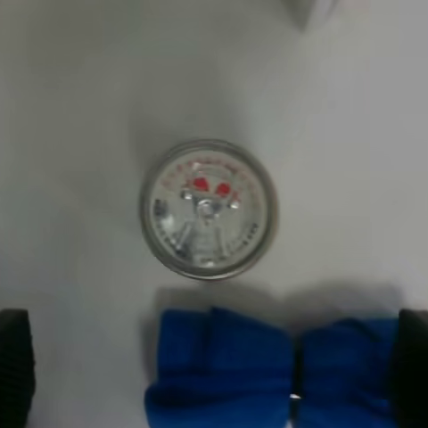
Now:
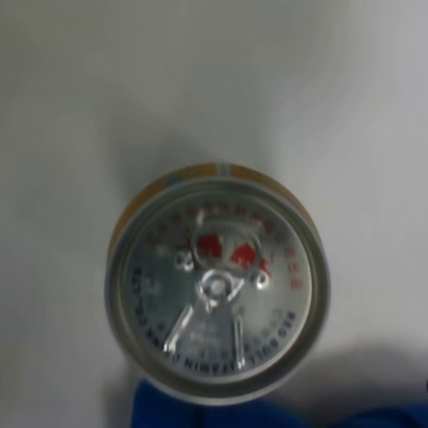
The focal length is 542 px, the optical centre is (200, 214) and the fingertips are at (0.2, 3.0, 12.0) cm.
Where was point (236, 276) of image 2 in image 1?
[219, 202]
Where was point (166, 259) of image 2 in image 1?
[174, 194]
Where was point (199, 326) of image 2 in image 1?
[197, 234]
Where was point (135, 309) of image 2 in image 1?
[157, 225]
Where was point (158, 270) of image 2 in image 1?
[170, 201]
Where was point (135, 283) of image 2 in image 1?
[157, 209]
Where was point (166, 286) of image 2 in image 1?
[175, 210]
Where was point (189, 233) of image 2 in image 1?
[188, 177]
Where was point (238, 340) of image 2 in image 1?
[222, 241]
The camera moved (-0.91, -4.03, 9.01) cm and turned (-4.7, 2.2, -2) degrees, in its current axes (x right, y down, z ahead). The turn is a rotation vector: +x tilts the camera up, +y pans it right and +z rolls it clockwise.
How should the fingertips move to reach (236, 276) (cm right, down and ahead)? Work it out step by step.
Match in image 1: (219, 202)
Lens distortion: small
With the camera's turn undone = (219, 202) rotated by (4.7, -2.2, 2) degrees = (199, 158)
Shift in y = 158 - 276 = -118 px
Pixels from centre = 158 - 214 = -56 px
Depth = (focal length * move down - pixels from centre * move ahead) / shift = (542 * (-4.03) - (-56) * 9.01) / (-118) = (-2184.26 - (-504.56)) / (-118) = -1679.7 / (-118) = 14.2 cm
Right of the camera = (x - centre x) * depth / focal length = (236 - 200) * 14.2 / 542 = 0.9 cm
Down from the camera = (y - centre y) * depth / focal length = (276 - 214) * 14.2 / 542 = 1.6 cm
Offset = (right, down, depth) - fingertips = (0.9, 1.6, 14.2) - (0.2, 3.0, 12.0) = (0.7, -1.4, 2.2) cm
If I closed now, would that point be between the fingertips? no
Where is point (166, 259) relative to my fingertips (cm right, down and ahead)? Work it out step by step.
Match in image 1: (174, 194)
Lens distortion: small
With the camera's turn undone = (174, 194) rotated by (4.7, -2.2, 2) degrees = (154, 148)
Shift in y = 148 - 259 = -111 px
Pixels from centre = 148 - 214 = -66 px
Depth = (focal length * move down - pixels from centre * move ahead) / shift = (542 * (-4.03) - (-66) * 9.01) / (-111) = (-2184.26 - (-594.66)) / (-111) = -1589.6 / (-111) = 14.3 cm
Right of the camera = (x - centre x) * depth / focal length = (166 - 200) * 14.3 / 542 = -0.9 cm
Down from the camera = (y - centre y) * depth / focal length = (259 - 214) * 14.3 / 542 = 1.2 cm
Offset = (right, down, depth) - fingertips = (-0.9, 1.2, 14.3) - (0.2, 3.0, 12.0) = (-1.1, -1.8, 2.3) cm
If I closed now, would that point be between the fingertips? no
